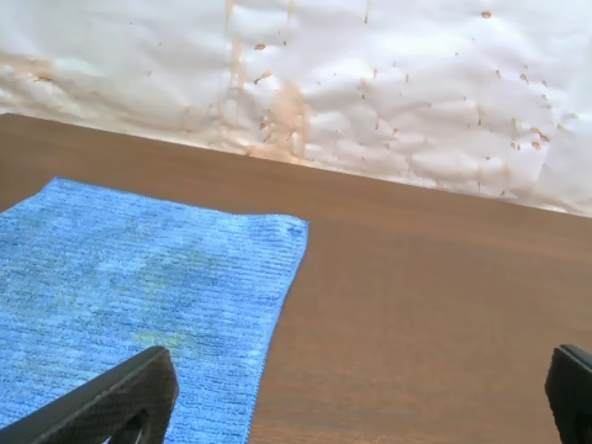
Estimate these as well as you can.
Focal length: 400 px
Prompt: Range to the cloth at (101, 296) in centimeters? Roughly is fine. Reply in plain English.
Response: Looking through the camera, the cloth at (101, 296) is about 32 cm away.

Prompt: Do we move right or left to line up with the cloth at (101, 296)? Reply in plain English.
Response: Relative to the gripper, the cloth at (101, 296) is on the left.

